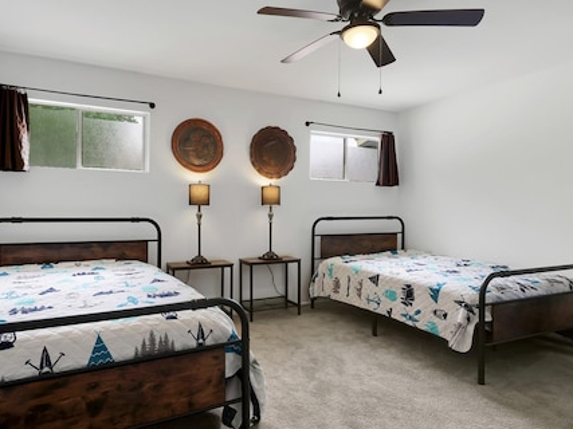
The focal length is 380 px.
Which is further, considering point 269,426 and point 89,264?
point 89,264

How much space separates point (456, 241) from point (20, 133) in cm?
481

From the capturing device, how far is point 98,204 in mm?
3604

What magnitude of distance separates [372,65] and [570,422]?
3082mm

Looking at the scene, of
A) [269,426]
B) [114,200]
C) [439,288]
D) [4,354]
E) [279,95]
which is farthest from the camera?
[279,95]

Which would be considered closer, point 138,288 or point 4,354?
point 4,354

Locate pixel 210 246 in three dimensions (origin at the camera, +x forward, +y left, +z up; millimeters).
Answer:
(4183, 868, -356)

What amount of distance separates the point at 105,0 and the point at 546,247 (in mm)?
4379

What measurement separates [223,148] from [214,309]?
2626mm

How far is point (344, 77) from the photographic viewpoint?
4.02m

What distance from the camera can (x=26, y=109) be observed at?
127 inches

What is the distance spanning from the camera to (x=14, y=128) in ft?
10.2

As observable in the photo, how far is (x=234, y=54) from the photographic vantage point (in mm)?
3385

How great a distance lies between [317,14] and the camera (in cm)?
220

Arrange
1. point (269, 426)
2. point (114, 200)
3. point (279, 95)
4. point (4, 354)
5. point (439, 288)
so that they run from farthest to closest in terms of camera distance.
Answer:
point (279, 95), point (114, 200), point (439, 288), point (269, 426), point (4, 354)

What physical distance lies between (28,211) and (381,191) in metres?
4.30

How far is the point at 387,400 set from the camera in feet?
8.06

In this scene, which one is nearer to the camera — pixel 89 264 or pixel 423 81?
pixel 89 264

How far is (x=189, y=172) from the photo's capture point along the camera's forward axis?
407cm

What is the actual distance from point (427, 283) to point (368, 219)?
7.09 ft

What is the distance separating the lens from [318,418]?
2194 mm

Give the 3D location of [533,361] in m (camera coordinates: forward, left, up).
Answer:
(3.15, -1.93, -1.16)

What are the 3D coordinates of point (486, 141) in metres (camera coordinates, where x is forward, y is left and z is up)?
(4.45, -2.21, 0.81)
